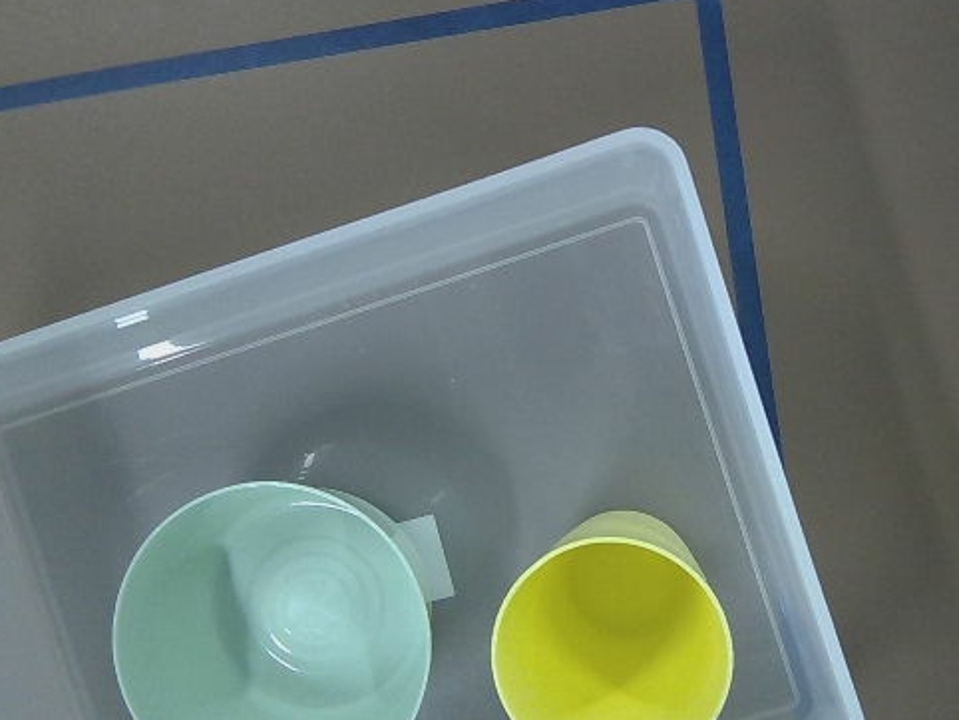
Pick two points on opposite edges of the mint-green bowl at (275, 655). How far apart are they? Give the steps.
True size ~ 11.7 cm
Edges: (112, 642), (430, 642)
Apparent size = 430 - 112 = 318 px
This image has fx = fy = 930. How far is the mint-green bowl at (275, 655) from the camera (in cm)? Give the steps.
Distance from the camera = focal length * true size / apparent size = 930 * 11.7 / 318 = 34.2 cm
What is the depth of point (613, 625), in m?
0.37
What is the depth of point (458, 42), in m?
0.37
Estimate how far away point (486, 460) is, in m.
0.38
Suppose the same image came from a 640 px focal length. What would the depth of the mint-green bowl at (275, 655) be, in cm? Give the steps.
Distance from the camera = focal length * true size / apparent size = 640 * 11.7 / 318 = 23.5 cm
